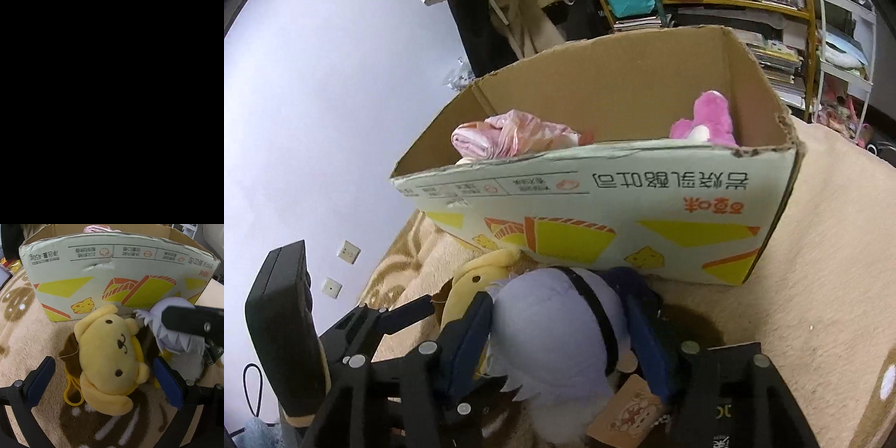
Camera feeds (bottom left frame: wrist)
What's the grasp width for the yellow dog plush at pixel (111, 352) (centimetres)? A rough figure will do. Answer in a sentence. The real width of the yellow dog plush at pixel (111, 352) is roughly 5 centimetres.
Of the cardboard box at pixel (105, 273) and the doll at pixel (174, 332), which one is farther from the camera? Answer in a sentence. Checking the doll at pixel (174, 332) against the cardboard box at pixel (105, 273), the farther from the camera turns out to be the cardboard box.
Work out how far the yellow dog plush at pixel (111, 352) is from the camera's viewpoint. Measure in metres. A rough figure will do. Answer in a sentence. In camera coordinates, the yellow dog plush at pixel (111, 352) has a depth of 0.10 metres.
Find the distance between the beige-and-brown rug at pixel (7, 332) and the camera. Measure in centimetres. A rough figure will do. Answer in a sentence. The beige-and-brown rug at pixel (7, 332) sits 16 centimetres from the camera.
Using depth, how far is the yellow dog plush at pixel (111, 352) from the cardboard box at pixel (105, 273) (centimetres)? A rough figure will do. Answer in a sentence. The 3D distance between the yellow dog plush at pixel (111, 352) and the cardboard box at pixel (105, 273) comes to 7 centimetres.
